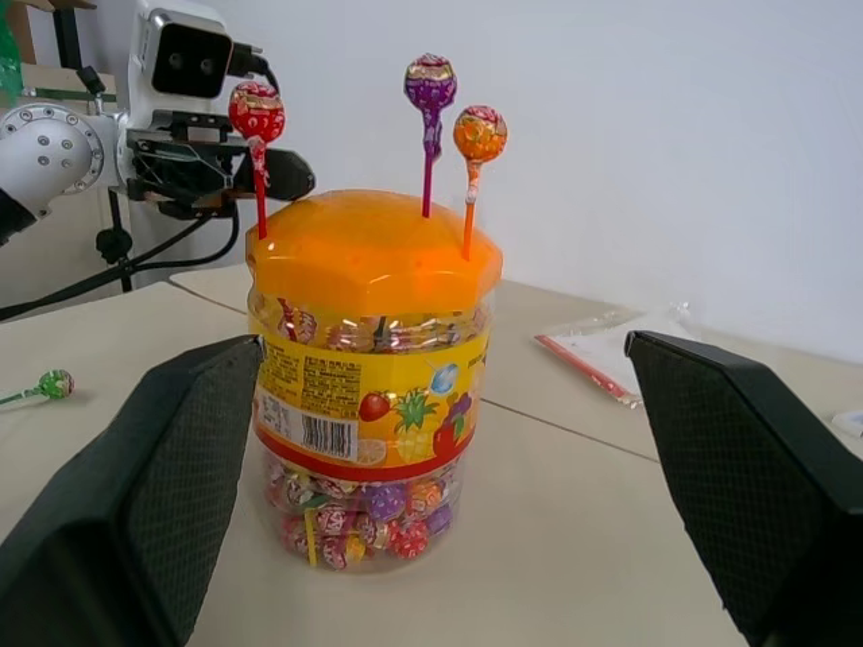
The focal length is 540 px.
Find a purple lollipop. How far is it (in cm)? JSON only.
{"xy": [387, 499], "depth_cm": 25.9}
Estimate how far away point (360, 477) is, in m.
0.250
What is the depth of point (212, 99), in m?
0.308
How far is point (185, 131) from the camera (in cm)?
30.0
